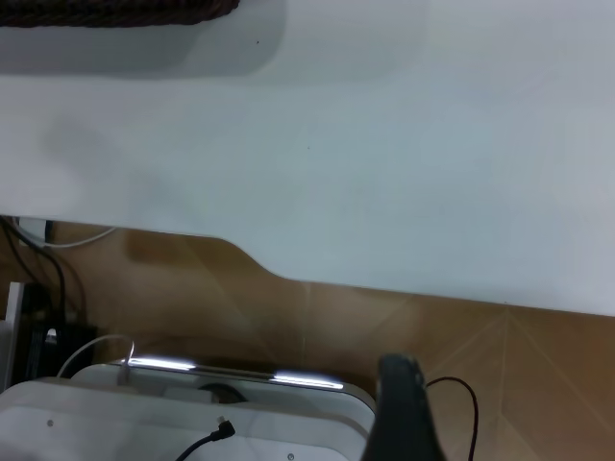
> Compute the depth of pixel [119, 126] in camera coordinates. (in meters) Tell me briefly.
Somewhere near 0.443 meters.
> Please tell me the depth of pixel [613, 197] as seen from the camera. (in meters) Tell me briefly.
0.391 meters from the camera.
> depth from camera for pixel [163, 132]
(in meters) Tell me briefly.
About 0.438 meters from the camera.
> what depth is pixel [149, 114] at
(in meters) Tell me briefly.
That's 0.440 meters.
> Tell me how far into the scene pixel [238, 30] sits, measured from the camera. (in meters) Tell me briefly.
Maybe 0.434 meters.
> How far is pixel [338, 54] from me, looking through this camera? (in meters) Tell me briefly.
Estimated at 0.422 meters.
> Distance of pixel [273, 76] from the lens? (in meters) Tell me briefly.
Approximately 0.429 meters.
